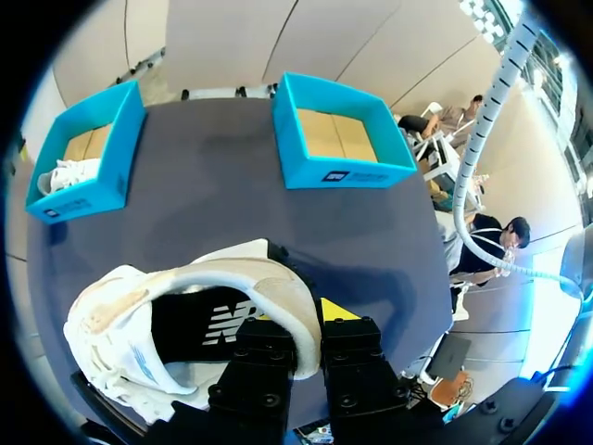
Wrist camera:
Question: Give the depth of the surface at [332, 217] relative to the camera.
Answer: Its depth is about 50.7 cm.

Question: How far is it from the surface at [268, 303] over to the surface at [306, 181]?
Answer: That's roughly 39.2 cm.

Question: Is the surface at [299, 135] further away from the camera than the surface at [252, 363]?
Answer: yes

